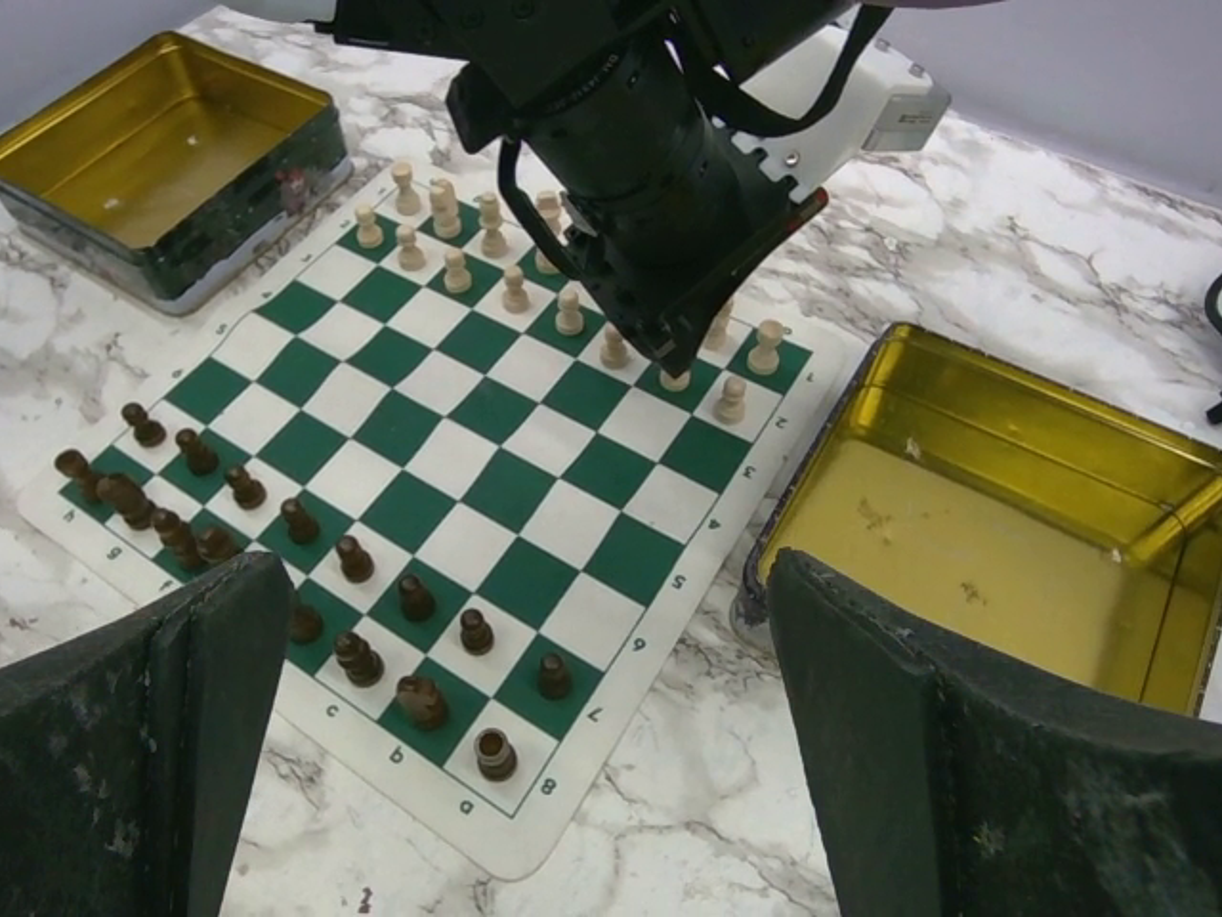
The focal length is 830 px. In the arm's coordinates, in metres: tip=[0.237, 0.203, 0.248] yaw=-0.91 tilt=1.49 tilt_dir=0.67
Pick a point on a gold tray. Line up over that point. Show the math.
Gold tray: at (1007, 505)
Going straight down, the gripper lands at: (562, 839)
Gap right in the picture ≈ 0.223 m
Gap up in the picture ≈ 0.150 m
Picture right, in the arm's axes = (cos(yaw), sin(yaw)) = (cos(-0.91), sin(-0.91)) = (0.614, -0.790)
Picture up, in the arm's axes = (-sin(yaw), cos(yaw)) = (0.790, 0.614)
Move = gap right × picture right + gap up × picture up = 0.223 × (0.614, -0.790) + 0.150 × (0.790, 0.614) = (0.255, -0.084) m
Target = tip + move = (0.237, 0.203) + (0.255, -0.084) = (0.492, 0.119) m
Distance to move = √(0.255² + (-0.084)²) = 0.268 m
Already lined up (within 0.02 m)? 0.268 ≥ 0.02, so no
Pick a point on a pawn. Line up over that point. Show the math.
Pawn: at (147, 430)
Going straight down, the gripper lands at: (562, 839)
Gap right in the picture ≈ -0.224 m
Gap up in the picture ≈ 0.205 m
Picture right, in the arm's axes = (cos(yaw), sin(yaw)) = (cos(-0.91), sin(-0.91)) = (0.614, -0.790)
Picture up, in the arm's axes = (-sin(yaw), cos(yaw)) = (0.790, 0.614)
Move = gap right × picture right + gap up × picture up = -0.224 × (0.614, -0.790) + 0.205 × (0.790, 0.614) = (0.024, 0.303) m
Target = tip + move = (0.237, 0.203) + (0.024, 0.303) = (0.261, 0.506) m
Distance to move = √(0.024² + 0.303²) = 0.304 m
Already lined up (within 0.02 m)? 0.304 ≥ 0.02, so no
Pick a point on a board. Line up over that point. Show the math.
Board: at (541, 482)
Going straight down, the gripper lands at: (562, 839)
Gap right in the picture ≈ -0.009 m
Gap up in the picture ≈ 0.171 m
Picture right, in the arm's axes = (cos(yaw), sin(yaw)) = (cos(-0.91), sin(-0.91)) = (0.614, -0.790)
Picture up, in the arm's axes = (-sin(yaw), cos(yaw)) = (0.790, 0.614)
Move = gap right × picture right + gap up × picture up = -0.009 × (0.614, -0.790) + 0.171 × (0.790, 0.614) = (0.130, 0.112) m
Target = tip + move = (0.237, 0.203) + (0.130, 0.112) = (0.367, 0.315) m
Distance to move = √(0.130² + 0.112²) = 0.172 m
Already lined up (within 0.02 m)? 0.172 ≥ 0.02, so no
